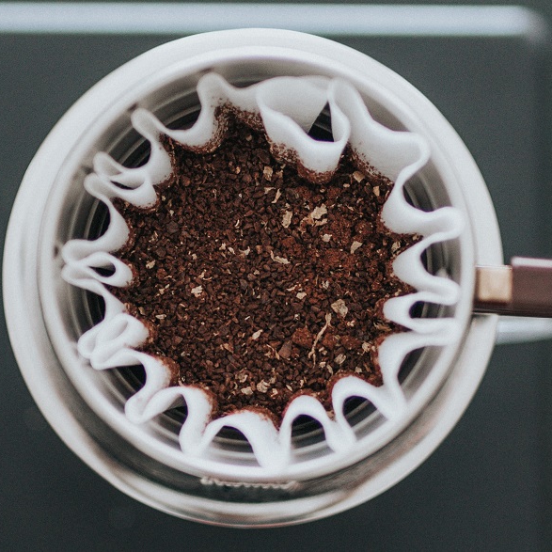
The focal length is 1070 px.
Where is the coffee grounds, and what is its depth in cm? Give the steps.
Pixel: (262, 275)
Endpoints: (116, 201), (378, 342)
Apparent span = sqrt((378 - 116)**2 + (342 - 201)**2) = 298 px
Real span ~ 7.9 cm
Depth = focal length * real span / apparent span = 1070 * 7.9 / 298 = 28.4 cm
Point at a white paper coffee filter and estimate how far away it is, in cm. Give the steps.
Pixel: (310, 158)
Endpoints: (149, 423), (361, 99)
Apparent span = sqrt((361 - 149)**2 + (423 - 99)**2) = 387 px
Real span ~ 9.5 cm
Depth = focal length * real span / apparent span = 1070 * 9.5 / 387 = 26.3 cm
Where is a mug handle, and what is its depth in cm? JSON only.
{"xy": [546, 296], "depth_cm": 23.7}
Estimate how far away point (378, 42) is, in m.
0.30
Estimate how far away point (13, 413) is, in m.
0.31
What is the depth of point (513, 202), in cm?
30.4
